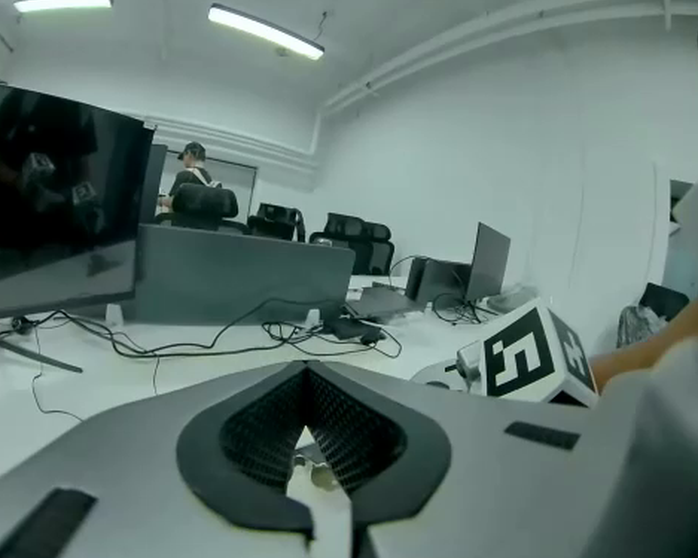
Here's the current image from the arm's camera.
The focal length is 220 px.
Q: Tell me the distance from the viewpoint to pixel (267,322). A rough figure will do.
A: It's about 0.6m away.
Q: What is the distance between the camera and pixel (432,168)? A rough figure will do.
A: 2.1m, roughly.
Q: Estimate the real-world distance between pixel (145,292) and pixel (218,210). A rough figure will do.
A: Around 0.8m.
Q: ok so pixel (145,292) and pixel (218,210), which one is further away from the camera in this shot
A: Pixel (218,210), by depth.
